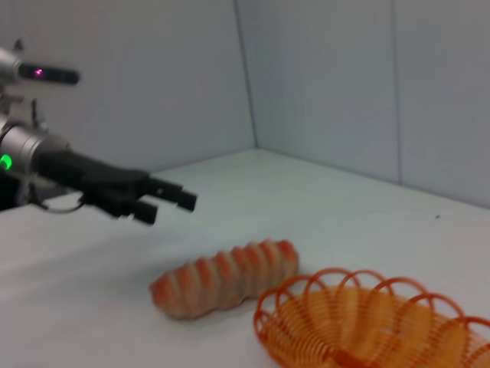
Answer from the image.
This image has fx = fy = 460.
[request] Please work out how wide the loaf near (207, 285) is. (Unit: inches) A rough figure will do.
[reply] Looks like 2 inches.
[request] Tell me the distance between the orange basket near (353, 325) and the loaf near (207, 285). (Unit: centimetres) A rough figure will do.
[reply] Roughly 13 centimetres.
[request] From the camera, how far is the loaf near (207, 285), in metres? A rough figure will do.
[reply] It's about 0.41 metres away.
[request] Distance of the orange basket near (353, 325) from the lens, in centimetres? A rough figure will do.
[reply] Around 35 centimetres.
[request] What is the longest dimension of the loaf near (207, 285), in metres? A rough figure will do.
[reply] Roughly 0.14 metres at its longest.
